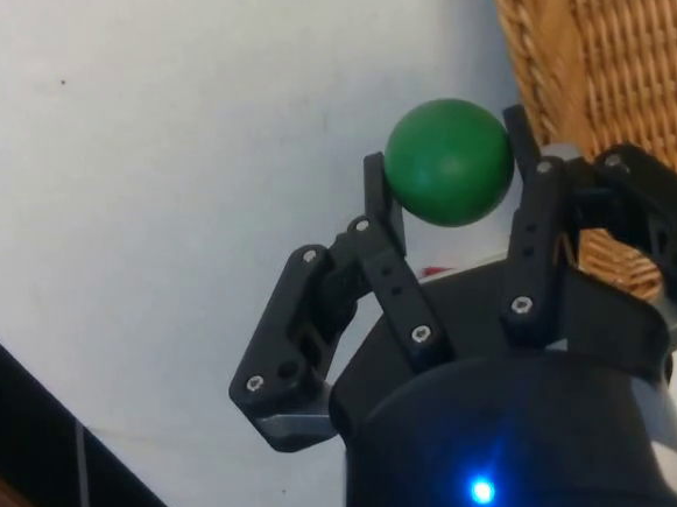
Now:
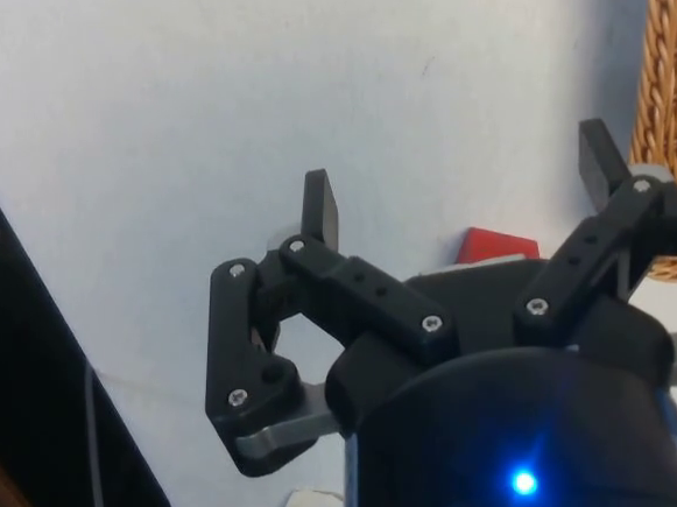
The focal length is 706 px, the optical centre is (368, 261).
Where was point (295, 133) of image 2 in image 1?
[216, 205]
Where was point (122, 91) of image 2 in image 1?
[40, 194]
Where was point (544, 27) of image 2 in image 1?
[434, 55]
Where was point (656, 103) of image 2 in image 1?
[547, 129]
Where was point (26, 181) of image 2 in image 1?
out of view
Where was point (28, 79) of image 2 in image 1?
out of view
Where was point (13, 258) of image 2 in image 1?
out of view
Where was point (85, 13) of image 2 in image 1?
out of view
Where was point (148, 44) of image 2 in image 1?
[47, 147]
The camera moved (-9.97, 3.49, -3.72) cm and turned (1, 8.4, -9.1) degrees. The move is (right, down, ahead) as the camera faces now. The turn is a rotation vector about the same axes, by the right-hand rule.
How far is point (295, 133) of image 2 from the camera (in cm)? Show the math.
Same point in image 1: (216, 205)
Lens distortion: small
Corrected for the turn = (216, 205) rotated by (-1, -8.4, 9.1) degrees = (115, 182)
Parallax in x = 115 - 295 = -180 px
Pixels from centre = 115 - 368 = -253 px
Depth = (focal length * move right - pixels from centre * move ahead) / parallax = (706 * (-9.97) - (-253) * (-3.72)) / (-180) = (-7038.82 - 941.16) / (-180) = -7979.98 / (-180) = 44.3 cm
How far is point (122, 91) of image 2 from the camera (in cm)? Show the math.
Same point in image 1: (40, 194)
Lens distortion: small
Corrected for the turn = (40, 194) rotated by (-1, -8.4, 9.1) degrees = (-79, 138)
Parallax in x = -79 - 122 = -201 px
Pixels from centre = -79 - 368 = -447 px
Depth = (focal length * move right - pixels from centre * move ahead) / parallax = (706 * (-9.97) - (-447) * (-3.72)) / (-201) = (-7038.82 - 1662.84) / (-201) = -8701.66 / (-201) = 43.3 cm
